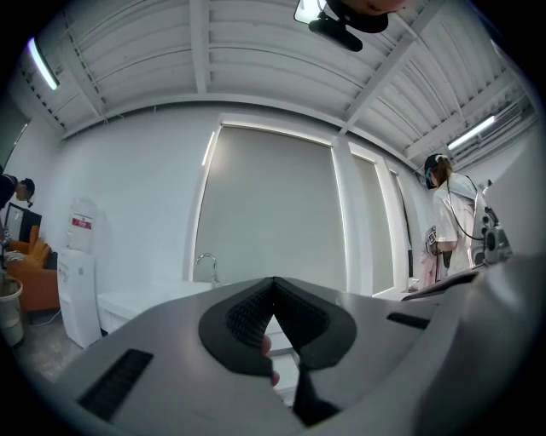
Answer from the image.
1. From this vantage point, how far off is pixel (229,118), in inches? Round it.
Around 51 inches.
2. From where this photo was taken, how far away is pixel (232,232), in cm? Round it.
Around 108 centimetres.
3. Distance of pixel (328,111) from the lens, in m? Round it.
Around 1.35 metres.
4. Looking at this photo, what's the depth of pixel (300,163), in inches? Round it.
Around 56 inches.
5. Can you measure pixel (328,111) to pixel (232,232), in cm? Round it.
Around 189 centimetres.
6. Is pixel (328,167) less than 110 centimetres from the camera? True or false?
False.
